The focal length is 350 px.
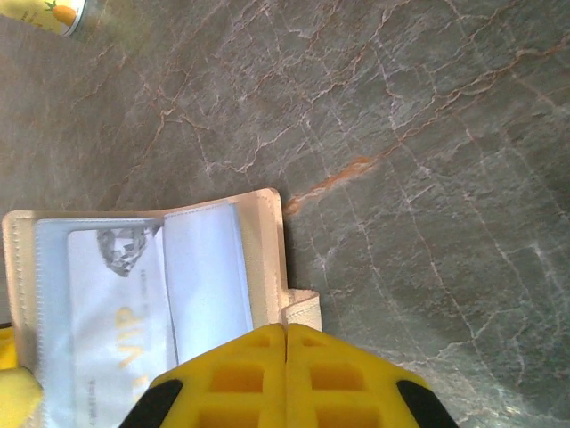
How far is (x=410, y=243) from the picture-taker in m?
0.11

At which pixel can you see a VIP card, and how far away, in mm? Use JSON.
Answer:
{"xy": [116, 312], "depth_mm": 151}

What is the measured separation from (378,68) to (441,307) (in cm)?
7.9

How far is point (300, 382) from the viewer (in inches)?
2.50

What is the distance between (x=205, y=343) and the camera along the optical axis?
0.505 ft

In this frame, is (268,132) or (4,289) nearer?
(268,132)

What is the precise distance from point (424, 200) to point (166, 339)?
0.13 metres

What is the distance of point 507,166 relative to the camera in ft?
0.30

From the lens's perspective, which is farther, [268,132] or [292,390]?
[268,132]

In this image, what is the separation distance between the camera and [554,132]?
87 mm

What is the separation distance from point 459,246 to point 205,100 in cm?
13.6

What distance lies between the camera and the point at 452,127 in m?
0.10

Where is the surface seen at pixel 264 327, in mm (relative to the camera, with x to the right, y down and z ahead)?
(-6, 29, 88)

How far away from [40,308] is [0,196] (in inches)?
16.82

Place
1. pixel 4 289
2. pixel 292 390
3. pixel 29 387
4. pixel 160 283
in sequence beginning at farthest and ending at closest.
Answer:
pixel 4 289 > pixel 160 283 > pixel 29 387 > pixel 292 390

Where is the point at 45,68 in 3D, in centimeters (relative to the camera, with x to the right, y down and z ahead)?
(-23.2, -13.6, 33.0)

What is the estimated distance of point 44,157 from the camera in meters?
0.34

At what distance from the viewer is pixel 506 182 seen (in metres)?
0.09
